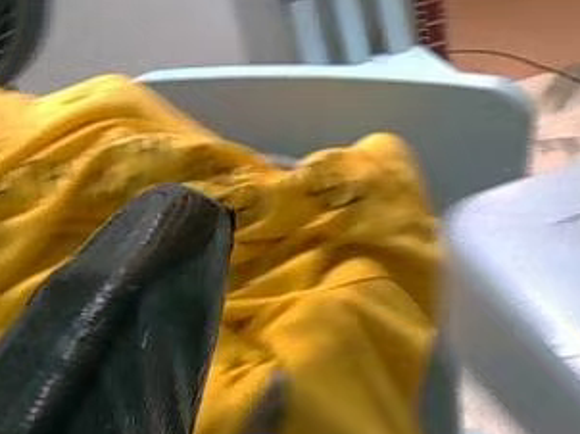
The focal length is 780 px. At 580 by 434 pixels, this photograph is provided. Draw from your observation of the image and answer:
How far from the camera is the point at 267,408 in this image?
0.416 meters

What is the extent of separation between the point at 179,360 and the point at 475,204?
152 mm

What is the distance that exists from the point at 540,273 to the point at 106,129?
0.356 m

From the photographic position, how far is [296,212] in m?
0.485

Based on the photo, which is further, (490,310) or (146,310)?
(490,310)

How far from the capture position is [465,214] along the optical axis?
0.219m

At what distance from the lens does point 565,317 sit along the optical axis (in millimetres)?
177

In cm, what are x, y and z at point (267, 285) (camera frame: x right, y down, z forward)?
(-1.2, 4.0, 46.6)

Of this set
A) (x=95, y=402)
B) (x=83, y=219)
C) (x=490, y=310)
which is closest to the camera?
(x=95, y=402)

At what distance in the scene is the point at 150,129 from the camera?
0.508 m

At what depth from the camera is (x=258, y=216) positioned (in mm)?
479

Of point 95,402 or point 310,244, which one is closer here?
point 95,402

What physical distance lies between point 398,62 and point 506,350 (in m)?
1.504

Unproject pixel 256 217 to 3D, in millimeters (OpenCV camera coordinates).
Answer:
(-19, 0, 479)

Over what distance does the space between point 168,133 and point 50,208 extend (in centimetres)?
9.1

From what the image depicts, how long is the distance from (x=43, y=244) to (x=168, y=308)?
1.240ft

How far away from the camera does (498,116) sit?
56.8 centimetres

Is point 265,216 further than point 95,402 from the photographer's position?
Yes

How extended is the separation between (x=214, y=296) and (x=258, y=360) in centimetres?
33.9

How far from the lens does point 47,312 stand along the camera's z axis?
73 millimetres

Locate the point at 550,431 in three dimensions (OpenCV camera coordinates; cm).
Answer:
(6.2, 5.1, 17.9)

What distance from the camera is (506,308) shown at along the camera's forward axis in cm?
19.0

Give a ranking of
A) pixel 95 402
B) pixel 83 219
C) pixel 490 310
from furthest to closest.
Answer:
1. pixel 83 219
2. pixel 490 310
3. pixel 95 402
